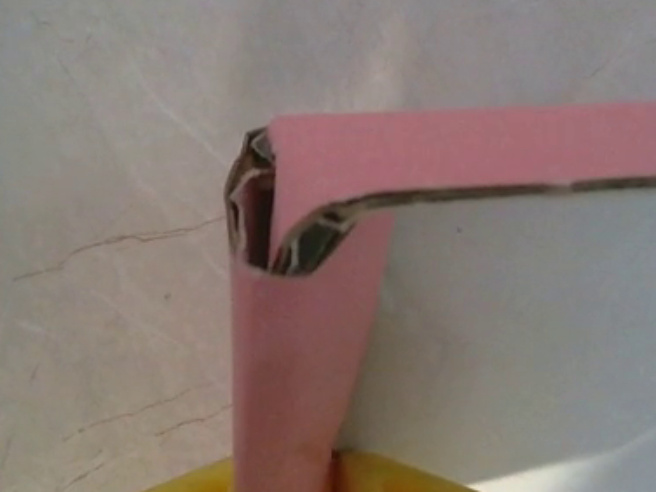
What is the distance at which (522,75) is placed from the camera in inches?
6.14

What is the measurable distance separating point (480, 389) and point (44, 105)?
103 mm

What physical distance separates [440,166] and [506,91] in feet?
0.354

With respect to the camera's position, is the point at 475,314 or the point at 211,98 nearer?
the point at 211,98

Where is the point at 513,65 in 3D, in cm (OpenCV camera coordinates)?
(4.2, -4.1, 15.4)

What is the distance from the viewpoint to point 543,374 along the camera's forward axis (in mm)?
156

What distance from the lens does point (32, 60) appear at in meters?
0.099

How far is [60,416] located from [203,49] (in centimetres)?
6.3

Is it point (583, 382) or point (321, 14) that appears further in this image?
point (583, 382)

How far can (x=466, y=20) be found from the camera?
0.481 feet

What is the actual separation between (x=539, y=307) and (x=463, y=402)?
0.027 metres

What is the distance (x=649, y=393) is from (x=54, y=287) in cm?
14.5

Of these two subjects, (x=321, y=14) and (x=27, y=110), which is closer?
(x=27, y=110)

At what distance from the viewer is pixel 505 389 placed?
15.2 centimetres

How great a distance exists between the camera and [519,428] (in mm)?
156

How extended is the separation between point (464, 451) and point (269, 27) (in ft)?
0.317

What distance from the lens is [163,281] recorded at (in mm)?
111

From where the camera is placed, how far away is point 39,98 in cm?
10.0

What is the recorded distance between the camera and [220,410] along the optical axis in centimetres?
11.6

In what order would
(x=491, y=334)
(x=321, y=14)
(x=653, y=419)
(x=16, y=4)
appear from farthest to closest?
(x=653, y=419), (x=491, y=334), (x=321, y=14), (x=16, y=4)

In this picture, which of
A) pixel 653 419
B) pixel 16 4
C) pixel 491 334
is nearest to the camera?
pixel 16 4

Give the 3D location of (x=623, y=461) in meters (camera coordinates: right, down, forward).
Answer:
(0.074, 0.054, 0.174)

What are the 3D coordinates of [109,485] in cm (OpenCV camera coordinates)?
(-3.4, 3.8, 10.6)
